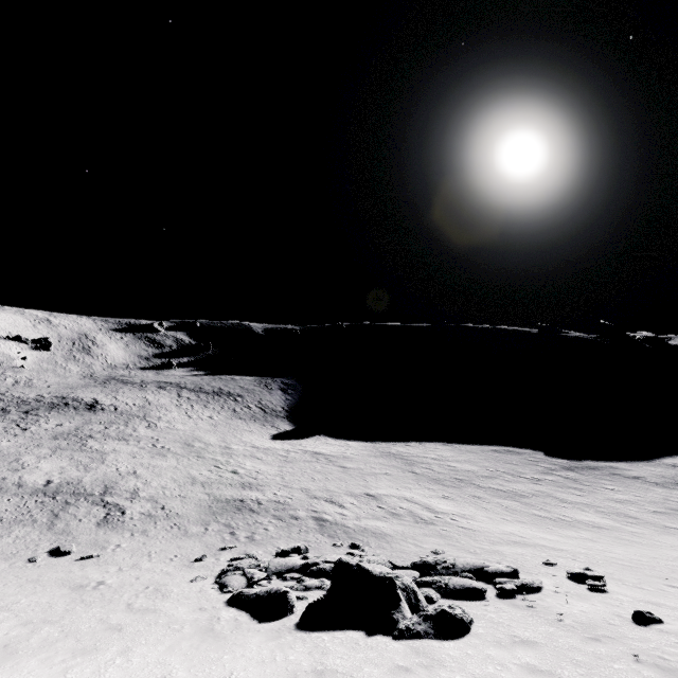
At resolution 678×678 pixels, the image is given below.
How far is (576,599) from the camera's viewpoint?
927 cm

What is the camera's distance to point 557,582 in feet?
35.3

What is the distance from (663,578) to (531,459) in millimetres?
30747

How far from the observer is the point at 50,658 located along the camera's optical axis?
683 cm

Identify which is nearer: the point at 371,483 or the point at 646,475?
the point at 371,483

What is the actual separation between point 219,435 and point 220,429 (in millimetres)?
3599

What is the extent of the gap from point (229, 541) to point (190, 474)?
1249 centimetres

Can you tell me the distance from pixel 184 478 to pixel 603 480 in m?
38.2

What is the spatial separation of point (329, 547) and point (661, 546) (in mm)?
18293

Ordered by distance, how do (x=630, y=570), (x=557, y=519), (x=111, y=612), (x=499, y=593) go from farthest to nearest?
1. (x=557, y=519)
2. (x=630, y=570)
3. (x=499, y=593)
4. (x=111, y=612)

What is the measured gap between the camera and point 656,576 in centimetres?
1156

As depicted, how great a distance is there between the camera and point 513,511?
2345cm

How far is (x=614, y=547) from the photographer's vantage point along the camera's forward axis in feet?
58.0

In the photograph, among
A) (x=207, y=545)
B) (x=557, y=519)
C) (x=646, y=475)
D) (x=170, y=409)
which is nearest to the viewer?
(x=207, y=545)

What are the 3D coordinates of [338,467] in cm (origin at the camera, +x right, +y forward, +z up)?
(-5, 3222, -1223)

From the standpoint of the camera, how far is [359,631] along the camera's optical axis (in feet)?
25.2

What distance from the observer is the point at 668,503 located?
27141 mm

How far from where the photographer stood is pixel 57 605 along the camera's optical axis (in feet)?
31.4

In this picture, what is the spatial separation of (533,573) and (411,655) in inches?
302

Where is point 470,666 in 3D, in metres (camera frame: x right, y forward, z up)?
(2.35, 6.05, -5.85)

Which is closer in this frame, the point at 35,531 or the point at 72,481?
the point at 35,531

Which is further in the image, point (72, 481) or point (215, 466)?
point (215, 466)

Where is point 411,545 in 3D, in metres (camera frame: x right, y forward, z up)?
(3.50, 16.34, -9.93)
